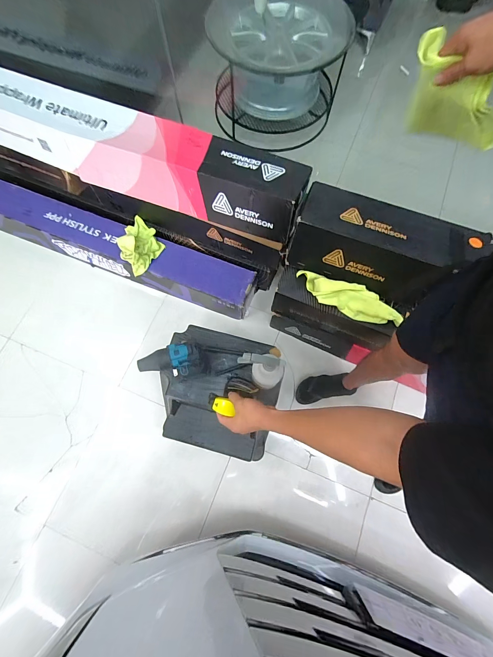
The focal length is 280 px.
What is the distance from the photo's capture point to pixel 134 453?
48.47 inches

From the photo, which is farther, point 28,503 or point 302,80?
point 302,80

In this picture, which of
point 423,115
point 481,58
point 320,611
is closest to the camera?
point 481,58

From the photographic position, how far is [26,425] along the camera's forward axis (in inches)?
49.71

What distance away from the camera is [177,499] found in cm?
116.2

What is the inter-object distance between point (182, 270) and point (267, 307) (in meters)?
0.465

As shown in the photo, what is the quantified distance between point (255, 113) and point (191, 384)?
1.551 m

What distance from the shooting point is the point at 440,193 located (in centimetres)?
157.4

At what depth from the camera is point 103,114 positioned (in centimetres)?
100.2

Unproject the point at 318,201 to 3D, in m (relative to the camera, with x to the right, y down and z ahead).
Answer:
(0.234, -0.413, 0.897)

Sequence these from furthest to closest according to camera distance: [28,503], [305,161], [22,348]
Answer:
[305,161]
[22,348]
[28,503]

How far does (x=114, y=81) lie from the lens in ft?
3.443

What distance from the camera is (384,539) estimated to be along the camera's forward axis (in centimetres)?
106.4

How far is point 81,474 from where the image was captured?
1194 millimetres

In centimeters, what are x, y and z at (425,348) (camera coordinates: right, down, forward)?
(37.9, 4.2, 58.5)

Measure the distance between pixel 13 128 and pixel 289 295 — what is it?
1240 mm

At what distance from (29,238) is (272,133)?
1471 mm

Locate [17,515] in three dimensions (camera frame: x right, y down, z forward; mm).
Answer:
(-954, 777, 1148)

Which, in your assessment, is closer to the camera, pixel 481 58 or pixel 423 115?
pixel 481 58

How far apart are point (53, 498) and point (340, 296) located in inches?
56.26

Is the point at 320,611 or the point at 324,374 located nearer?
the point at 320,611

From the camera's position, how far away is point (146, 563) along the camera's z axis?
2.771ft

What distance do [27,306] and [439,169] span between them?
8.388 feet
